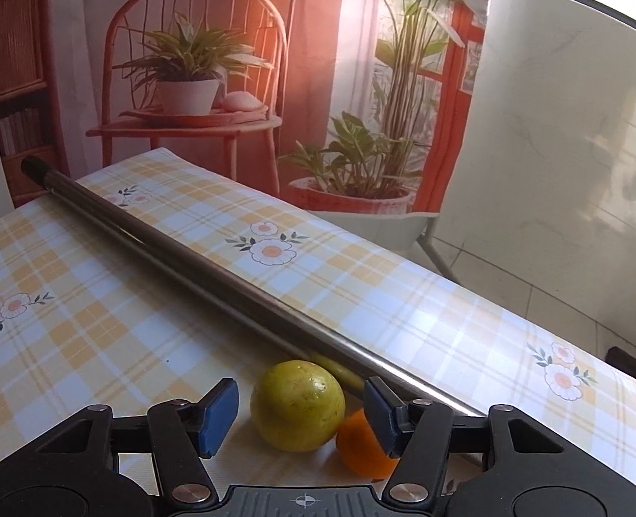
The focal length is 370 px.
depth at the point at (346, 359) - 8.0 inches
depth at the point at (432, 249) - 46.3 inches
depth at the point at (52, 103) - 25.7 inches
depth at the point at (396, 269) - 13.1 inches
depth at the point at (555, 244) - 42.7 inches
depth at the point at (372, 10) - 27.9 inches
